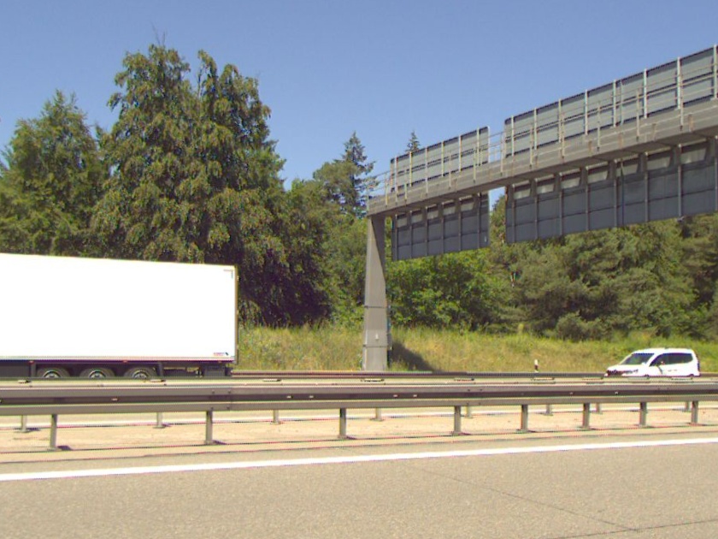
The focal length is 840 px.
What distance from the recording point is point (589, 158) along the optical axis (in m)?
28.8

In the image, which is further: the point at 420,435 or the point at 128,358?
the point at 128,358

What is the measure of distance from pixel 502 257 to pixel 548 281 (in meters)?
17.6

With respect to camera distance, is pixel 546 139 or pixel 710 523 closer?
pixel 710 523

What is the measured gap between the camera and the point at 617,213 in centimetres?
2766

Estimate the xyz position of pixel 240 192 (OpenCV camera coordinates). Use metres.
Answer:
(-6.65, -4.06, 46.69)

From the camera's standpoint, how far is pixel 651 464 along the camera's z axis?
972 cm

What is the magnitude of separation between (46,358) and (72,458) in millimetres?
15842

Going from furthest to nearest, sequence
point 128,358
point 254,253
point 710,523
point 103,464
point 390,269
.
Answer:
point 390,269 → point 254,253 → point 128,358 → point 103,464 → point 710,523

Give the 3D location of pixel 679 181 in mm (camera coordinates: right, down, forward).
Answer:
(9378, -2454, 25712)

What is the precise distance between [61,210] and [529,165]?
101 ft

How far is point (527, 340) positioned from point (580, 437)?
112 ft

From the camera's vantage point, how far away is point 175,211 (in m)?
47.2

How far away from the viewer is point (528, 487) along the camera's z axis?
8.03 metres

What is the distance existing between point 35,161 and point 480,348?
30400 mm

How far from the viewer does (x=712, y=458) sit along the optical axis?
10363 mm

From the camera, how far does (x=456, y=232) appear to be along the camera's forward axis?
114 ft

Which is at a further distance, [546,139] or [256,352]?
[546,139]

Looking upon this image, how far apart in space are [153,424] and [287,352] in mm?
25132

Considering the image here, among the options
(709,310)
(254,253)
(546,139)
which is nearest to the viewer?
(546,139)

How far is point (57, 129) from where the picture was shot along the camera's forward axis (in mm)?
51436

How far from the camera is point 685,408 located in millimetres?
17577

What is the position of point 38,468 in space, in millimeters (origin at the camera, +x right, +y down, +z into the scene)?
(-3209, 1903, 8105)
